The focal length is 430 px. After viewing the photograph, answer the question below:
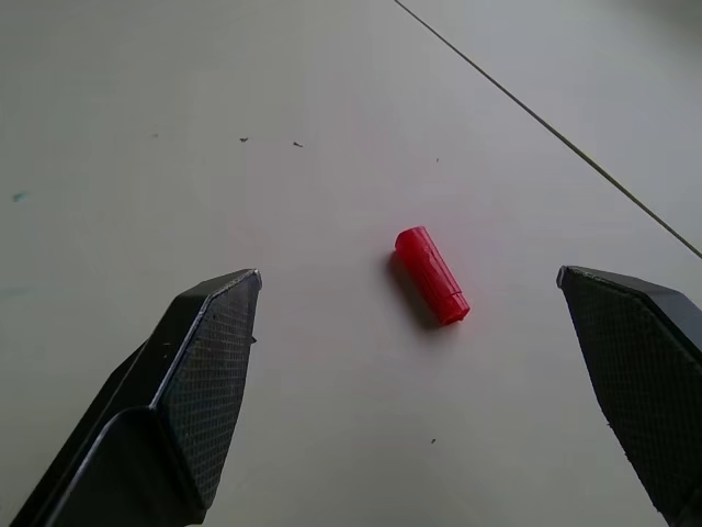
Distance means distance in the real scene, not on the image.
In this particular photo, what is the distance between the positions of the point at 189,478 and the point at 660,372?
0.072m

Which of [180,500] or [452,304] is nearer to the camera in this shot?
[180,500]

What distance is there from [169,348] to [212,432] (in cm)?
1.7

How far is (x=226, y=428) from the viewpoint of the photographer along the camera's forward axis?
0.076 m

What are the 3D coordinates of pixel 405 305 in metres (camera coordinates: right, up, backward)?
(0.021, -0.015, -0.152)

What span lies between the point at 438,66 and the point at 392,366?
175mm

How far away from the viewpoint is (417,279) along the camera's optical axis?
0.503ft

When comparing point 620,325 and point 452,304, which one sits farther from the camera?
point 452,304

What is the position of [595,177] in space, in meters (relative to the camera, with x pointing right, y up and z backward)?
(0.115, 0.040, -0.198)

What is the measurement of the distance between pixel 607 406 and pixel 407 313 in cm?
7.5

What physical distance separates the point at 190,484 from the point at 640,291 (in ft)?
0.256

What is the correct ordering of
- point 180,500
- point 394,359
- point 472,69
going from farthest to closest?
point 472,69 > point 394,359 > point 180,500

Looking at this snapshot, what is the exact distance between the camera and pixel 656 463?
2.67 inches

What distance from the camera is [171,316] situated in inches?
2.73

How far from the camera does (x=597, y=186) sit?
19.5 cm

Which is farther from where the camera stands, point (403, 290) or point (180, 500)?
point (403, 290)

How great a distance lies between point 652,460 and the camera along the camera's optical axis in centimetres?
6.9

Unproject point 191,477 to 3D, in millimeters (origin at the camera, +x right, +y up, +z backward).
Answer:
(-22, -31, -62)

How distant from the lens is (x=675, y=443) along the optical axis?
64 millimetres

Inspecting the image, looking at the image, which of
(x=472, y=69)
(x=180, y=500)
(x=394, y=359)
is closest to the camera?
(x=180, y=500)

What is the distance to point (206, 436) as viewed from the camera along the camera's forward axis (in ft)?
0.222

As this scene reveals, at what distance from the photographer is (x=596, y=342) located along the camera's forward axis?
0.283 ft
